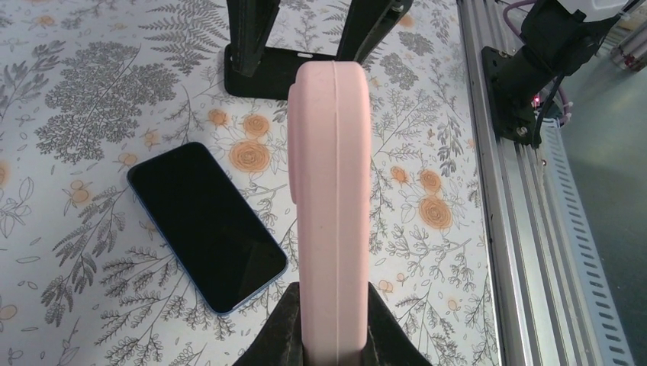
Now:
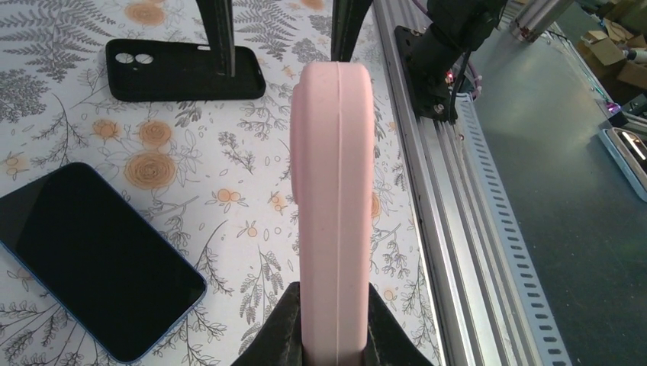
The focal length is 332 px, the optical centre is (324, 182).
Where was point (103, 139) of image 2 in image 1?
[215, 125]
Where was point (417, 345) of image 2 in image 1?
[477, 358]
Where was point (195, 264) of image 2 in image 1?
[279, 242]
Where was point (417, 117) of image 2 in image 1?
[497, 138]
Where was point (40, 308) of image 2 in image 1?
[159, 255]
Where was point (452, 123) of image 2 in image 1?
[534, 148]
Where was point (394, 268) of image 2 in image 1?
[460, 280]
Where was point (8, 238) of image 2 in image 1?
[143, 195]
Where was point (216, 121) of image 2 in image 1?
hidden
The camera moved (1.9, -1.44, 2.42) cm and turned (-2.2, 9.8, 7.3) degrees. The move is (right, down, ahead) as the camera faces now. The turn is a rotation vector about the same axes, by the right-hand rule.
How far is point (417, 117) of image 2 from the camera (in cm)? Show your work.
In image 1: (497, 138)
Lens distortion: small
With the camera's turn undone = (497, 138) rotated by (2.2, -9.8, -7.3) degrees = (424, 112)
Shift in x = 424 - 417 = 7 px, too small to triangulate
Depth by eye ≈ 45.7 cm
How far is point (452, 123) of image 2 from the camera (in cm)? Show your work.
In image 1: (534, 148)
Lens distortion: small
With the camera's turn undone = (534, 148) rotated by (2.2, -9.8, -7.3) degrees = (457, 118)
Shift in x = 457 - 452 = 5 px, too small to triangulate
Depth by eye ≈ 47.0 cm
